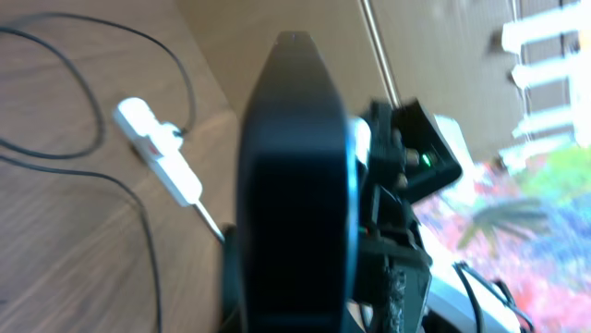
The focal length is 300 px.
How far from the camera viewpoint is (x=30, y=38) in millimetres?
397

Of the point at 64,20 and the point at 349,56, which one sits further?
the point at 349,56

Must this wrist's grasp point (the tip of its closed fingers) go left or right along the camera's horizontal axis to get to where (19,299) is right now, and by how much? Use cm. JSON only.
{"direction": "left", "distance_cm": 28.2}

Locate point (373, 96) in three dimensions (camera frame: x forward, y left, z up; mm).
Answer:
(805, -207, 189)

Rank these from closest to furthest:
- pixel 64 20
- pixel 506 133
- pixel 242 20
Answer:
pixel 64 20 → pixel 242 20 → pixel 506 133

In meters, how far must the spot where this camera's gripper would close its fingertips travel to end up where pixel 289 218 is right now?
0.06

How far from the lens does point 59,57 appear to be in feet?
1.40

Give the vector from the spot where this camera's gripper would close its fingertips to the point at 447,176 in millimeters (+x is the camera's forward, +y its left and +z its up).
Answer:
(132, -116, 27)

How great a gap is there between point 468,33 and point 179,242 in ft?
2.56

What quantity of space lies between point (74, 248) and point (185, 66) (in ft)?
1.61

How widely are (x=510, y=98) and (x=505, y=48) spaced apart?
0.13m

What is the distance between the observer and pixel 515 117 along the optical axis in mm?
793

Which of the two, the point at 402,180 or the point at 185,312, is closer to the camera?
the point at 402,180

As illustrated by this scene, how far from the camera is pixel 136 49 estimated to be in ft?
1.90

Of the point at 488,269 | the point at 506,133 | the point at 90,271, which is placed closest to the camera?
the point at 90,271

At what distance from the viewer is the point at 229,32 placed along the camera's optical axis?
2.540 ft

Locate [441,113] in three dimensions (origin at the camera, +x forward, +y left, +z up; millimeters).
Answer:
(809, -395, 146)

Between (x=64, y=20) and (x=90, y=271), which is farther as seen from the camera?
(x=64, y=20)

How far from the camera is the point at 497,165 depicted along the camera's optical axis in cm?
87.4

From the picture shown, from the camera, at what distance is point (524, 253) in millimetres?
1029

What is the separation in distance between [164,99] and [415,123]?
54.4cm

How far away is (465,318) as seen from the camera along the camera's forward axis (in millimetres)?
330

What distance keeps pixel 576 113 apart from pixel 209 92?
956 millimetres

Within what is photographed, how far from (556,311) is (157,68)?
158.2 centimetres

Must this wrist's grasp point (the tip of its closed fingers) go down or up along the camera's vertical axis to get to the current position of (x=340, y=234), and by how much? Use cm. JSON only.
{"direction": "up", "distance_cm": 2.3}

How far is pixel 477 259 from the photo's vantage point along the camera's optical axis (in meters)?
1.06

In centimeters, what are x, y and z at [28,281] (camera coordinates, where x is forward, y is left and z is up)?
(31.6, 28.5, -12.2)
